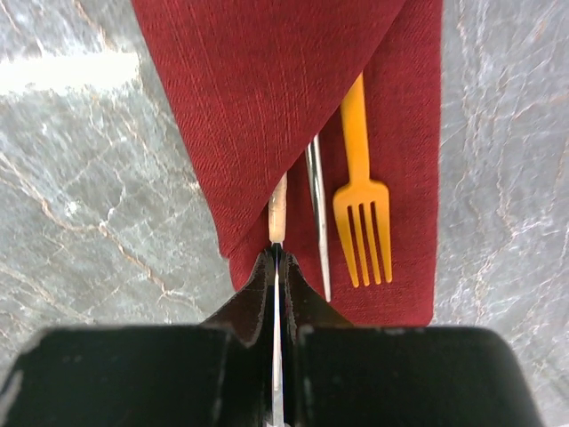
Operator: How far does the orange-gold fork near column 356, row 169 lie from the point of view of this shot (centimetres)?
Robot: approx. 12.4 cm
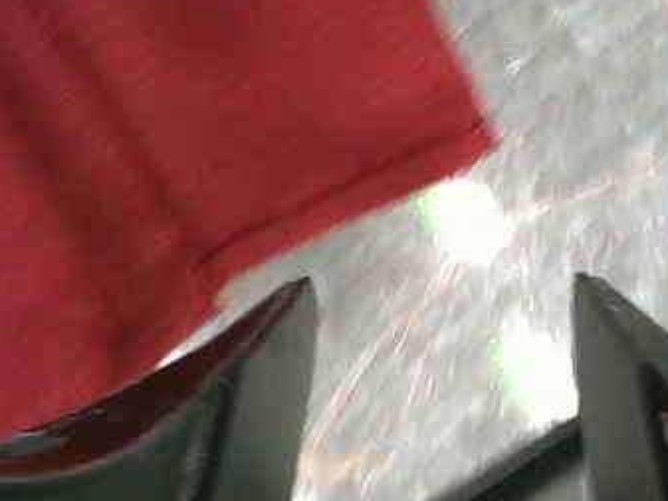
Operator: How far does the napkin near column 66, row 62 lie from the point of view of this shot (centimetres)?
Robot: approx. 16.5 cm
